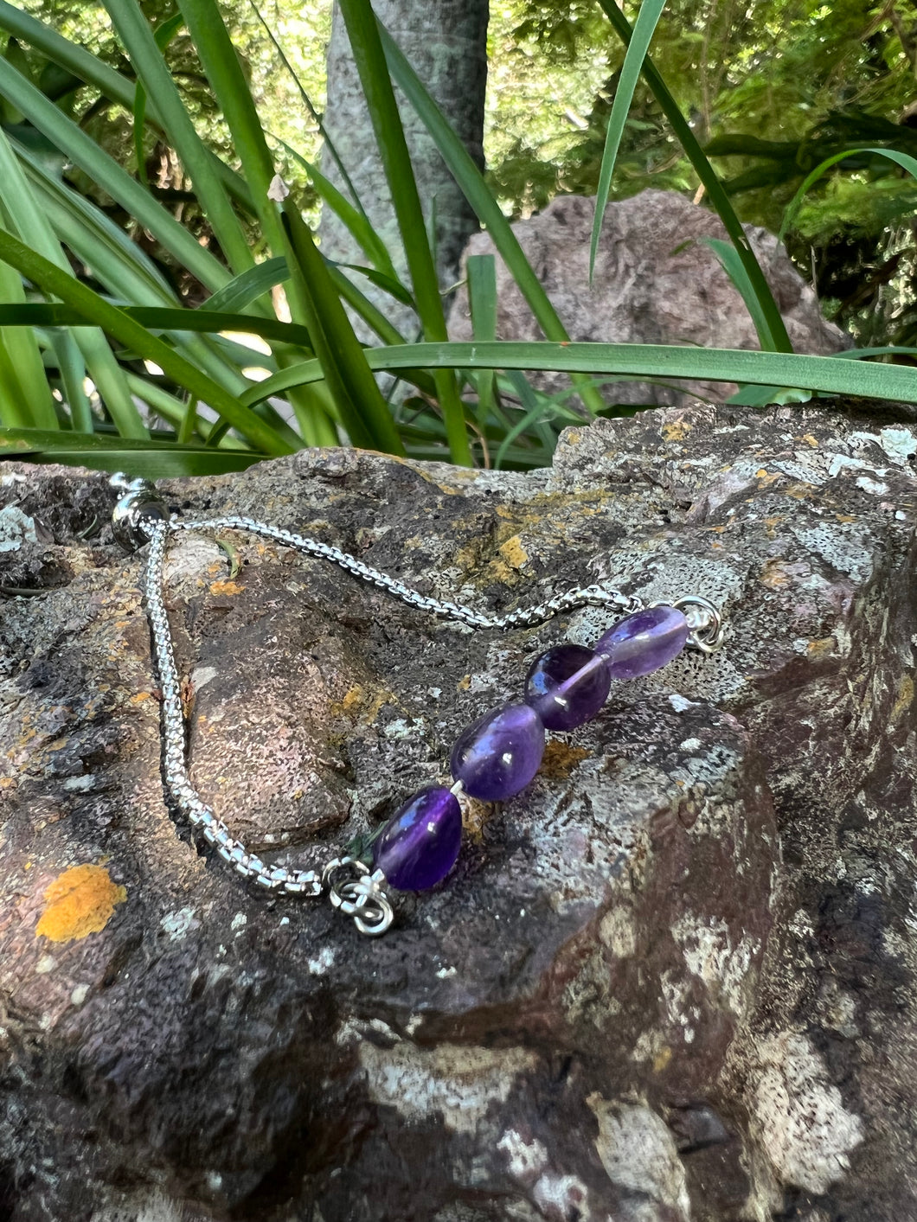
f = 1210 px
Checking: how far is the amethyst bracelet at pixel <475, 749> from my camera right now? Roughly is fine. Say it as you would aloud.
one hundred thirty-six millimetres
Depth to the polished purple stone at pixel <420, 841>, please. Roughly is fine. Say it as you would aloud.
one hundred twenty-nine millimetres
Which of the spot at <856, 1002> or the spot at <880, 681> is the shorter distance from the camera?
the spot at <856, 1002>
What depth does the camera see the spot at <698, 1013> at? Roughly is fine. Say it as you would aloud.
one hundred twenty-eight millimetres
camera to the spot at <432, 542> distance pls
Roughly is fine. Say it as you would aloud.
one hundred eighty-four millimetres
